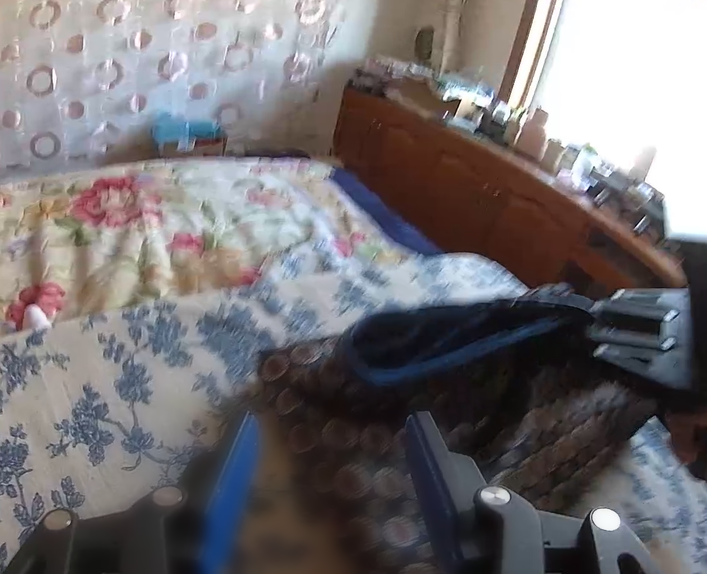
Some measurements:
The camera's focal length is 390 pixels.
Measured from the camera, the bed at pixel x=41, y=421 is 159 mm away.
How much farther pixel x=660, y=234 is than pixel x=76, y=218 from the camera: 279 mm.
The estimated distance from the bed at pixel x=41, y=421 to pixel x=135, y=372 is 70 mm.
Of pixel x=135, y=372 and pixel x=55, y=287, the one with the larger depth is pixel x=55, y=287.
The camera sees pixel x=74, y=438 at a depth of 160 mm.
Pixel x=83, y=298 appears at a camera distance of 577 mm.
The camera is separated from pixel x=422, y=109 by 1627 mm.
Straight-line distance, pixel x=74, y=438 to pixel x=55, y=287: 588 mm.
